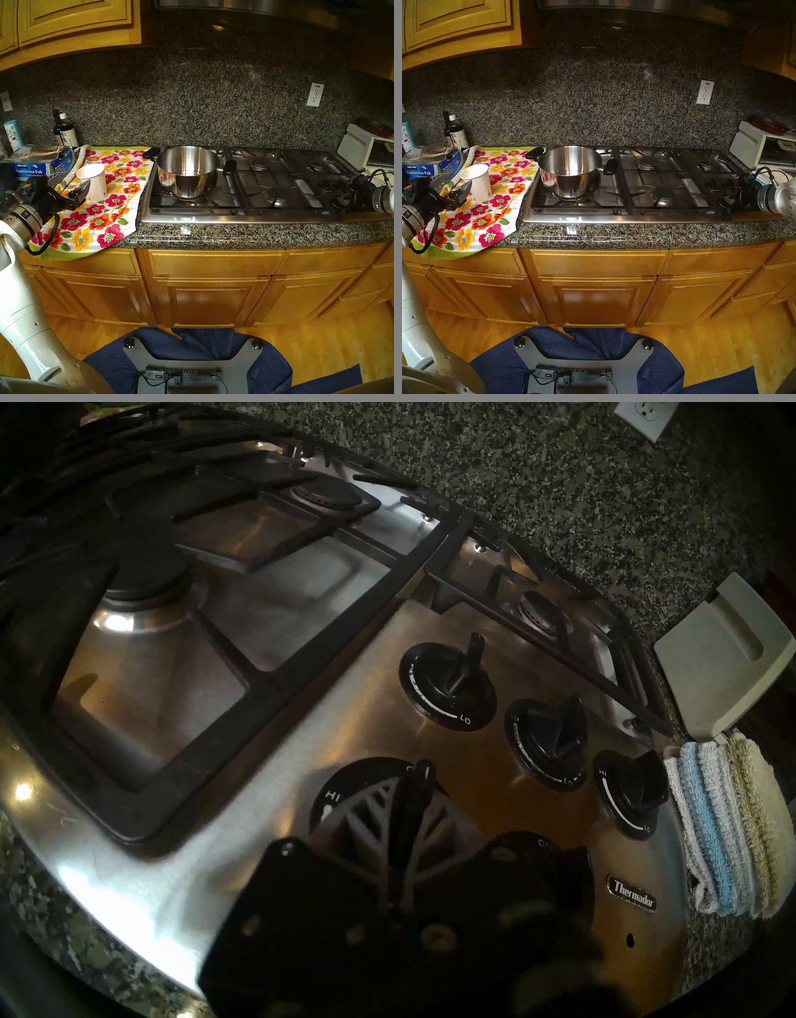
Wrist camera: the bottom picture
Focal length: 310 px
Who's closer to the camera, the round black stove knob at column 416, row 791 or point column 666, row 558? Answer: the round black stove knob at column 416, row 791
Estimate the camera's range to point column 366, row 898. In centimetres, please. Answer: about 6.2 cm
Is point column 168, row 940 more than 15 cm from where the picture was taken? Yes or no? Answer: no
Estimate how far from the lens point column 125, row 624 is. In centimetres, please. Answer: about 15.7 cm
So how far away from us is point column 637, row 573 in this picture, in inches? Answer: about 15.6 in
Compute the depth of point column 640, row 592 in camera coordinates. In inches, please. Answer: about 16.3 in
